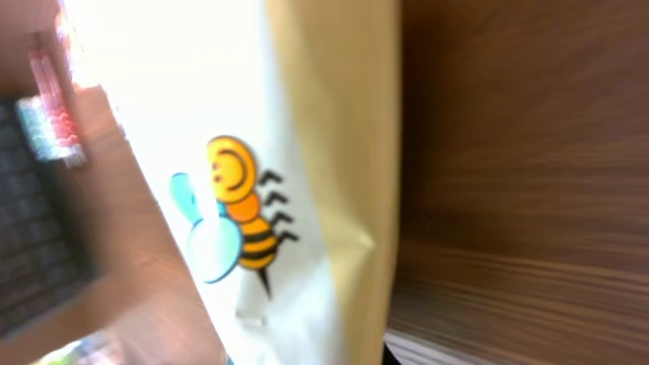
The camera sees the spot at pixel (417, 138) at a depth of 10.3 cm.
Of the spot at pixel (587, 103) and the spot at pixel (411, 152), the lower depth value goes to the spot at pixel (587, 103).
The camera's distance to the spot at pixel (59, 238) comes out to 48.8 cm.
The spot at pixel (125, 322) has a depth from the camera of 56.3 cm.
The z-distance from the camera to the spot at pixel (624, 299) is 8.0 cm.
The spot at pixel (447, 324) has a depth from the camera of 11.7 cm.
